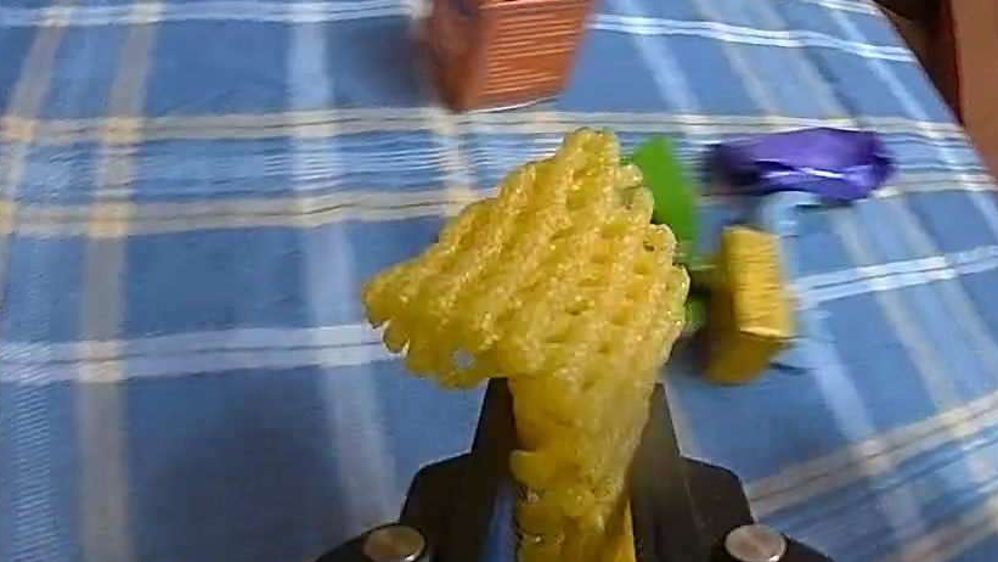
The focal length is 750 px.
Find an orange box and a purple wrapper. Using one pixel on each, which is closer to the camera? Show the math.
Orange box: pixel (509, 12), depth ~ 23.6 cm
Purple wrapper: pixel (840, 167), depth ~ 28.1 cm
Depths: 23.6 < 28.1
Answer: orange box
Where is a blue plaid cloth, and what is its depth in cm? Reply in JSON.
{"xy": [78, 172], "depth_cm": 19.3}
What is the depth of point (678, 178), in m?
0.245
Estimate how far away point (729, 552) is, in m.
0.072
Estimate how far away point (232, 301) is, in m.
0.187
